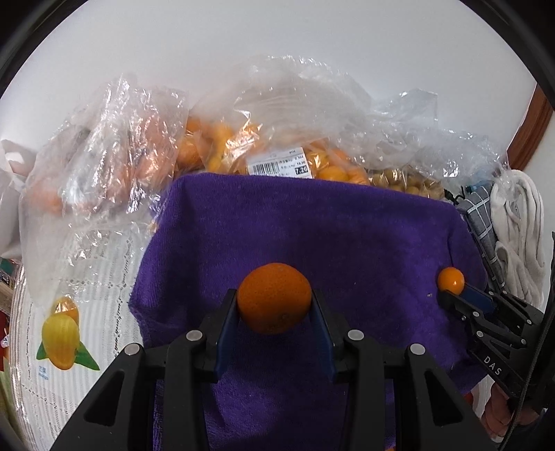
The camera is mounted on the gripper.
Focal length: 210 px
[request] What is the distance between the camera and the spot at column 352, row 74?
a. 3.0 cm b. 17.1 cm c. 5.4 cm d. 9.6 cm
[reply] b
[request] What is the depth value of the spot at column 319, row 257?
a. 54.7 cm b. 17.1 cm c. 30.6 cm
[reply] b
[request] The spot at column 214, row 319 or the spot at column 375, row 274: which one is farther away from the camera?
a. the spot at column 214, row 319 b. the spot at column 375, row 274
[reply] b
